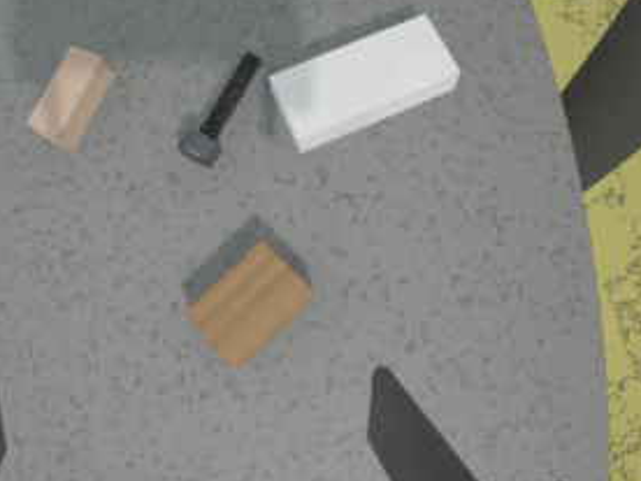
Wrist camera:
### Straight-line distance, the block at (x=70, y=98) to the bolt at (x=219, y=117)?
About 8.9 cm

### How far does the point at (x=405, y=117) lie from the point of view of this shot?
About 33.8 cm

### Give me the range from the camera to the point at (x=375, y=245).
About 32.3 cm

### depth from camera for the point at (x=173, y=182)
About 33.1 cm

